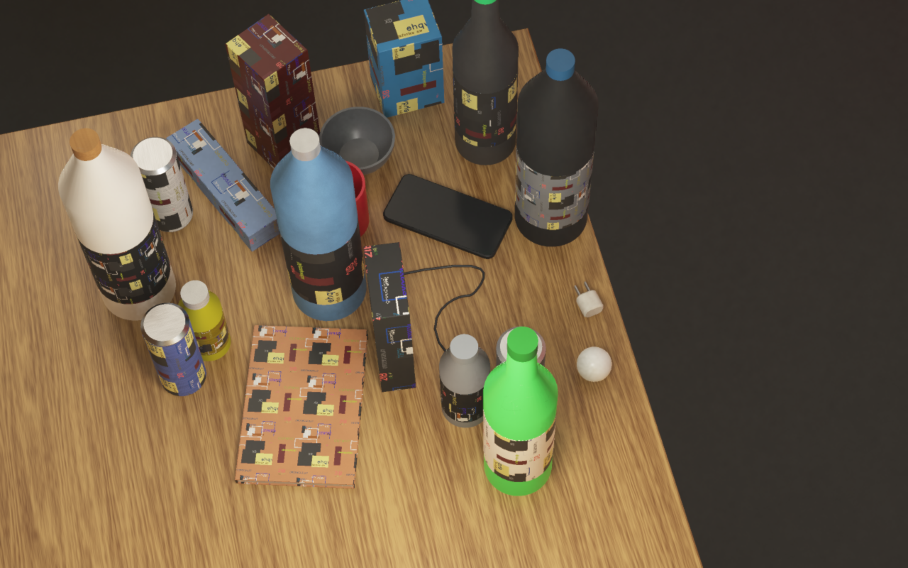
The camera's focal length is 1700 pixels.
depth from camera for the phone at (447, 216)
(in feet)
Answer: 6.7 feet from the camera.
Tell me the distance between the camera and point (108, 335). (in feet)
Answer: Around 6.5 feet.
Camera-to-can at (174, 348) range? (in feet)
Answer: The can at (174, 348) sits about 6.0 feet away.
